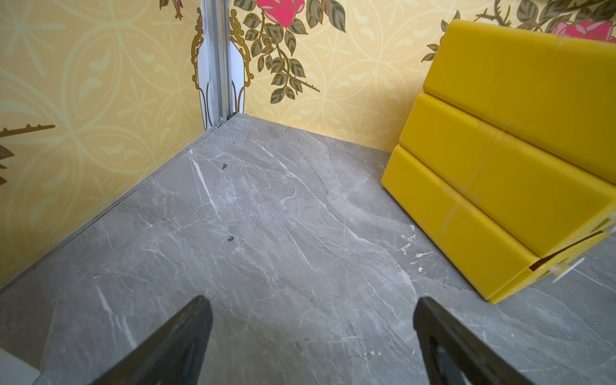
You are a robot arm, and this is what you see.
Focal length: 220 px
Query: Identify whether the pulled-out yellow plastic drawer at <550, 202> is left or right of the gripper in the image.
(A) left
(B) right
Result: B
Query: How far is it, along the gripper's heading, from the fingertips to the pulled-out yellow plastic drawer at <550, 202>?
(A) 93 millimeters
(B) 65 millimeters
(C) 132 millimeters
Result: A
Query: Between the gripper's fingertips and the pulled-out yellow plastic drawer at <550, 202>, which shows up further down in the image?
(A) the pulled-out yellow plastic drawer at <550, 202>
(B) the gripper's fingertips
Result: B
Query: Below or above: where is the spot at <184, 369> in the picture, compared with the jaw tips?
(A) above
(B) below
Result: B
